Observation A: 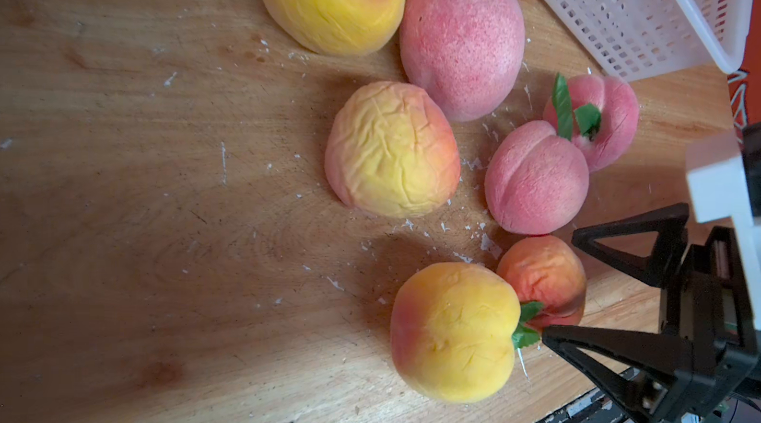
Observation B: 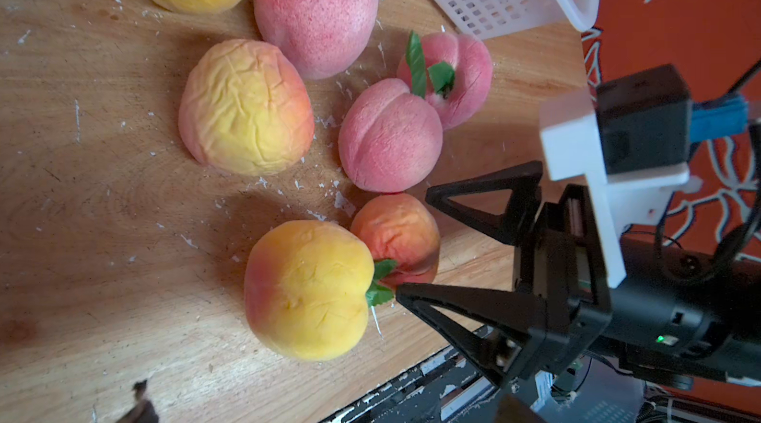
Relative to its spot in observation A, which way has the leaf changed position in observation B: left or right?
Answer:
Left.
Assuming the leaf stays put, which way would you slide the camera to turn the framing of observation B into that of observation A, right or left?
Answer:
Left.
